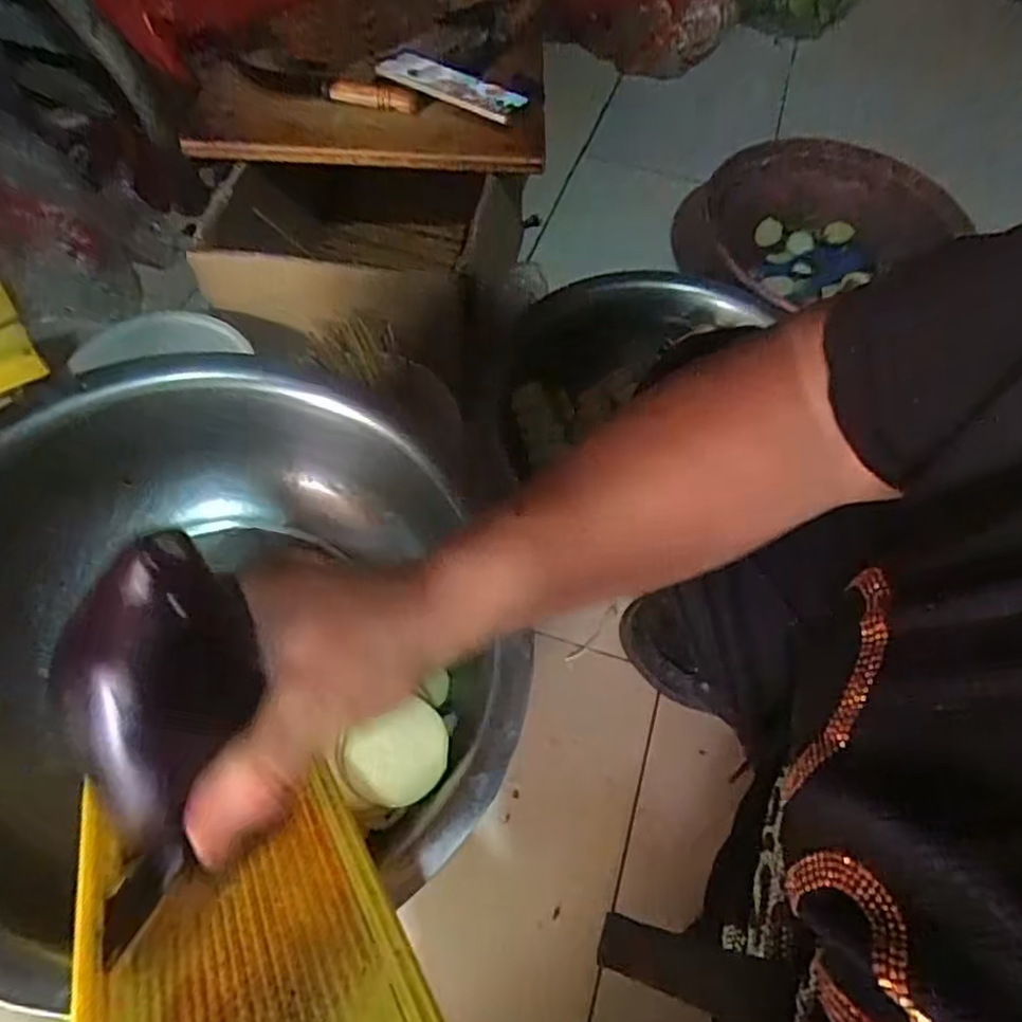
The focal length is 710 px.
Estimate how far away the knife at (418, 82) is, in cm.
75.5
